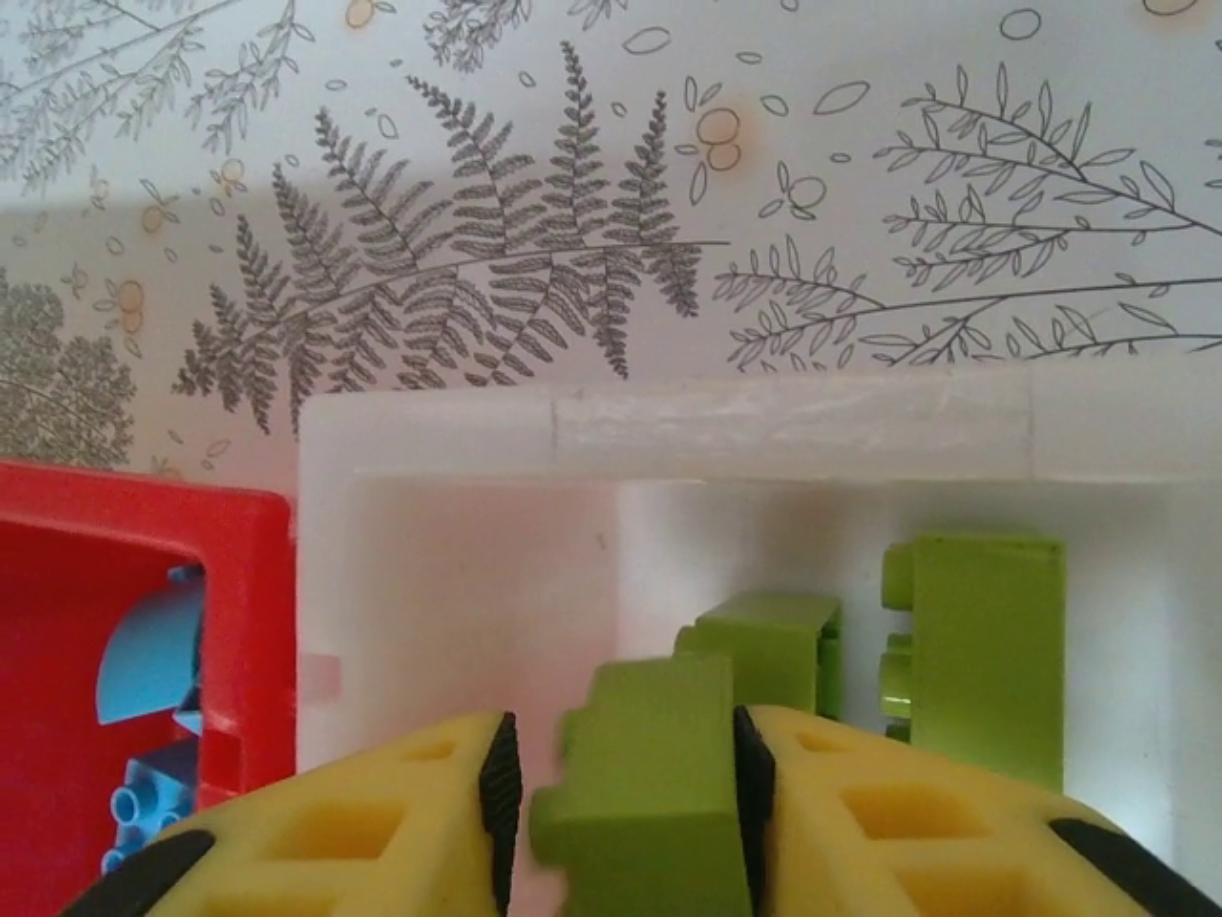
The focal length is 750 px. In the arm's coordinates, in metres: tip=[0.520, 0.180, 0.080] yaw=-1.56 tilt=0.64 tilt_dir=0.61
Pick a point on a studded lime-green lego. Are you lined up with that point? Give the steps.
Studded lime-green lego: pixel (640, 791)
Spot straight below the gripper: (626, 742)
Error right in the picture ≈ 0.006 m
Error up in the picture ≈ -0.002 m
Picture right, in the arm's axes = (cos(yaw), sin(yaw)) = (cos(-1.56), sin(-1.56)) = (0.011, -1.000)
Picture up, in the arm's axes = (-sin(yaw), cos(yaw)) = (1.000, 0.011)
Move = error right × picture right + error up × picture up = 0.006 × (0.011, -1.000) + (-0.002) × (1.000, 0.011) = (-0.002, -0.006) m
New position = tip + move = (0.520, 0.180) + (-0.002, -0.006) = (0.518, 0.174) m
Distance to move = √((-0.002)² + (-0.006)²) = 0.006 m
Lined up (within 0.02 m)? 0.006 < 0.02, so yes
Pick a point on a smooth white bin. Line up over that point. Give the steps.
Smooth white bin: pixel (802, 430)
Spot straight below the gripper: (626, 742)
Error right in the picture ≈ 0.025 m
Error up in the picture ≈ 0.036 m
Picture right, in the arm's axes = (cos(yaw), sin(yaw)) = (cos(-1.56), sin(-1.56)) = (0.011, -1.000)
Picture up, in the arm's axes = (-sin(yaw), cos(yaw)) = (1.000, 0.011)
Move = error right × picture right + error up × picture up = 0.025 × (0.011, -1.000) + 0.036 × (1.000, 0.011) = (0.036, -0.025) m
New position = tip + move = (0.520, 0.180) + (0.036, -0.025) = (0.556, 0.155) m
Distance to move = √(0.036² + (-0.025)²) = 0.044 m
Lined up already (within 0.02 m)? 0.044 ≥ 0.02, so no
